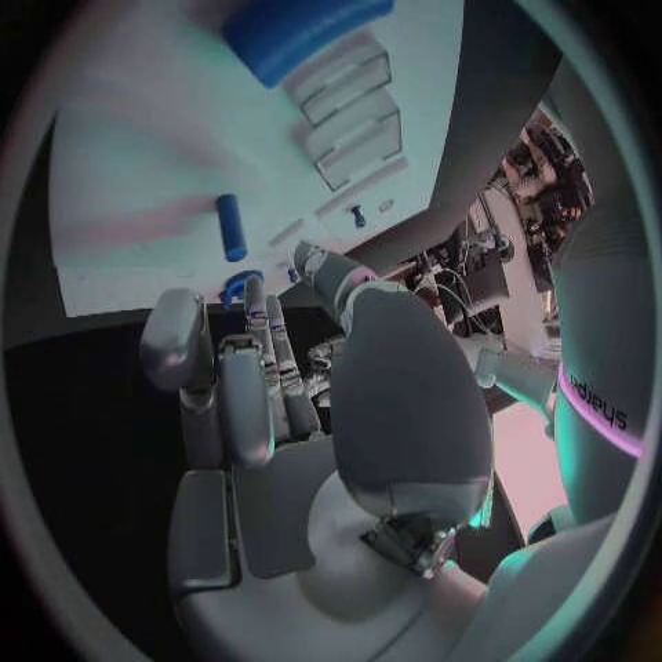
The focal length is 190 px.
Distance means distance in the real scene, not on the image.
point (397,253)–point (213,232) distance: 49 centimetres
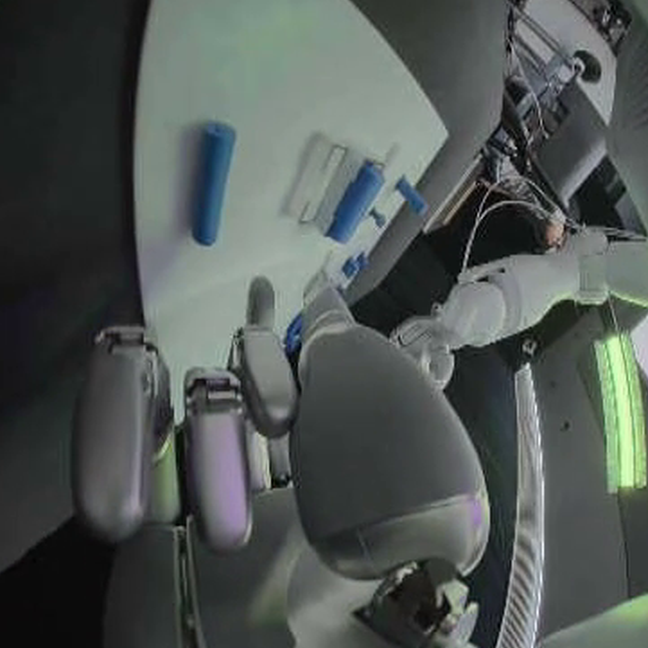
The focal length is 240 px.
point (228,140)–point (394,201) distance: 29 centimetres
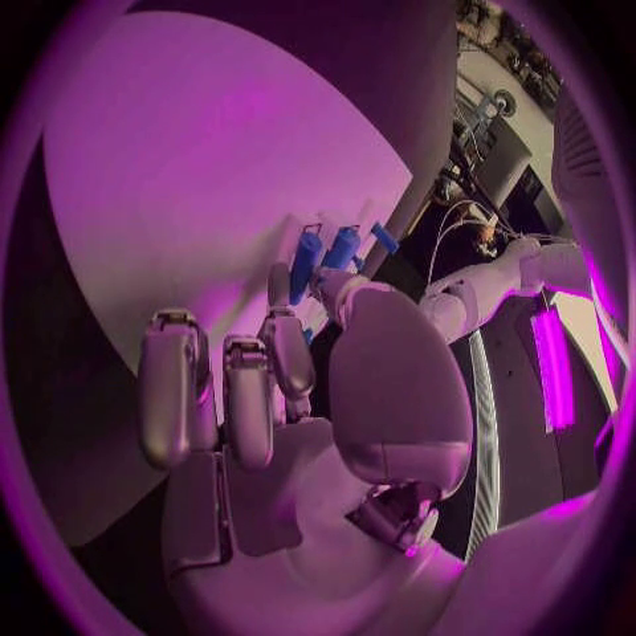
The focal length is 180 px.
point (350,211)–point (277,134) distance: 12 centimetres
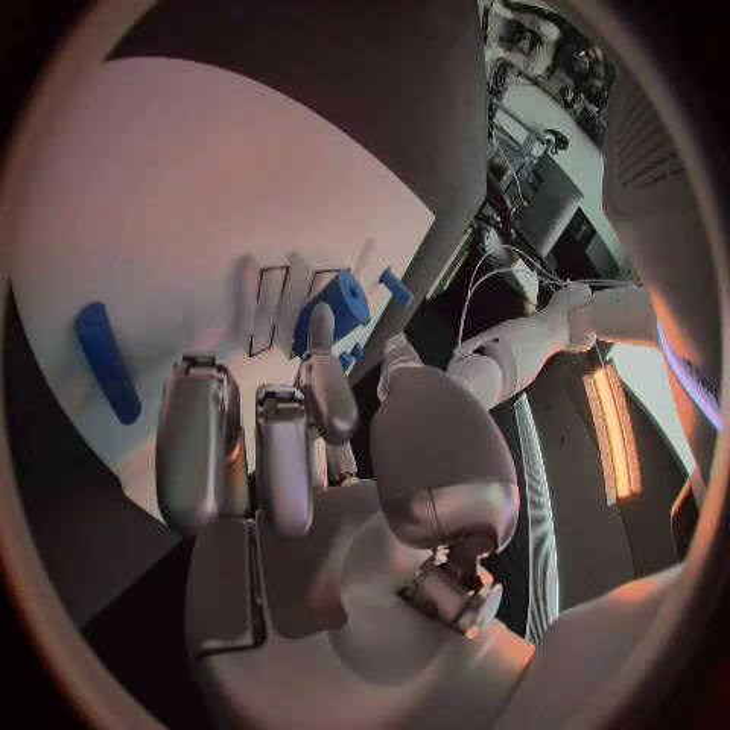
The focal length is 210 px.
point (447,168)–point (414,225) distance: 8 centimetres
